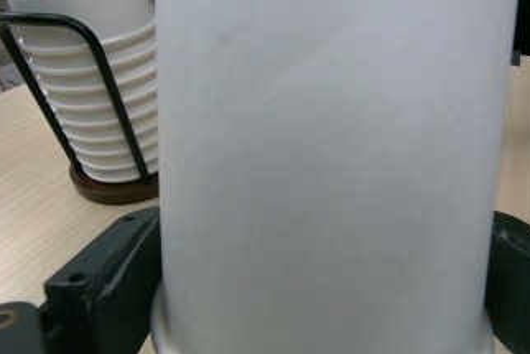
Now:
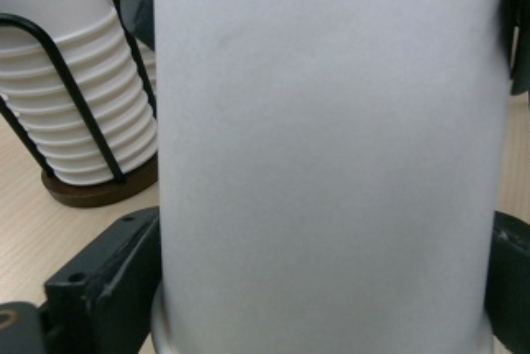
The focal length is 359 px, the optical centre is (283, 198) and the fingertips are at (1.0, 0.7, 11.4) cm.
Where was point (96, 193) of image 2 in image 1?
[121, 191]
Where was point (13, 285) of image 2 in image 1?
[36, 275]
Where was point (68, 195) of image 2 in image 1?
[94, 191]
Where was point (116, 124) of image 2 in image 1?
[148, 125]
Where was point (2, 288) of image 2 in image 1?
[25, 277]
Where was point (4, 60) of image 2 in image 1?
[50, 57]
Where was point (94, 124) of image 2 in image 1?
[128, 124]
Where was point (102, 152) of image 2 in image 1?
[132, 151]
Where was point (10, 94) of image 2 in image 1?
[51, 90]
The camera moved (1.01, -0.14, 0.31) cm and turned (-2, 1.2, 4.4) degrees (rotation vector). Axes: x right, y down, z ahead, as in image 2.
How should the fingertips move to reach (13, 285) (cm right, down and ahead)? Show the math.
Same point in image 1: (36, 275)
Lens distortion: small
Corrected for the turn = (36, 275) rotated by (2, -1.2, -4.4) degrees = (33, 282)
Parallax in x = 33 - 13 = 20 px
Pixels from centre = 33 - 283 = -250 px
Depth = (focal length · move right - pixels from centre · move ahead) / parallax = (359 · 1.01 - (-250) · 0.31) / 20 = (362.59 - (-77.5)) / 20 = 440.09 / 20 = 22.0 cm
Right of the camera ≈ -16.7 cm
Down from the camera ≈ 5.4 cm
From the fingertips = (right, down, depth) - fingertips = (-16.7, 5.4, 22.0) - (1.0, 0.7, 11.4) = (-17.7, 4.7, 10.6) cm
Between the fingers? no
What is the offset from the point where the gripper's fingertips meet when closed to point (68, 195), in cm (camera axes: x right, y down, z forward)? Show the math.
Same point in image 1: (94, 191)
Lens distortion: small, but the shift is too small to rely on once the turn is undone
Depth ≈ 24.6 cm
Right of the camera ≈ -14.9 cm
Down from the camera ≈ -0.2 cm
From the fingertips = (right, down, depth) - fingertips = (-14.9, -0.2, 24.6) - (1.0, 0.7, 11.4) = (-15.9, -0.9, 13.2) cm
Between the fingers? no
